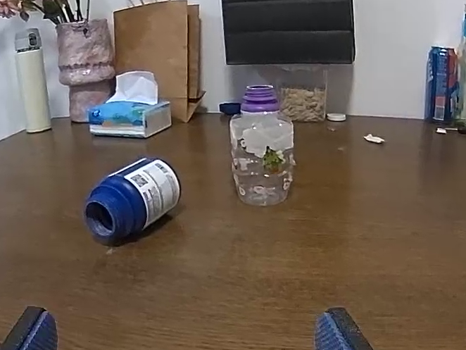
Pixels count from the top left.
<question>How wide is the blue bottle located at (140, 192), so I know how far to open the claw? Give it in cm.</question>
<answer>about 6.1 cm</answer>
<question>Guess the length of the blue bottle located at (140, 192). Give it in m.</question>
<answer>about 0.103 m</answer>
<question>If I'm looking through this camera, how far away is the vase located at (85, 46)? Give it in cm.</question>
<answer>about 91.1 cm</answer>
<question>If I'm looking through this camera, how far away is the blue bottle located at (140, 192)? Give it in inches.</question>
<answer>about 16.3 in</answer>
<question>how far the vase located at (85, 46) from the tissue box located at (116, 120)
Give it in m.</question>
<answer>about 0.236 m</answer>
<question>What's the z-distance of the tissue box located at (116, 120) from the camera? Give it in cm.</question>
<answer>about 80.6 cm</answer>
